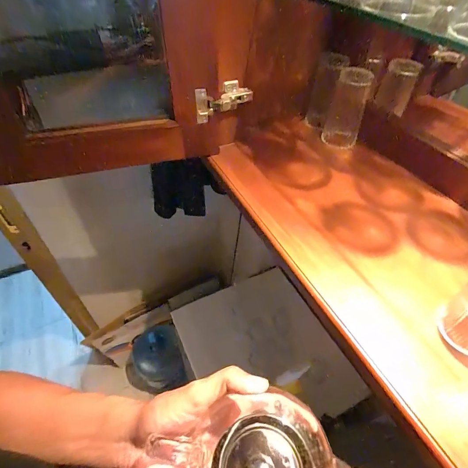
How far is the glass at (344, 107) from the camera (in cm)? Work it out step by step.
Endpoints: (360, 67), (336, 147)
Physical span ≈ 17.1 cm
Span in pixels = √((360 − 336)² + (147 − 67)²) = 84 px
Focal length ≈ 300 px
Distance from the camera = focal length × physical span / span in pixels = 300 × 17.1 / 84 = 61.1 cm
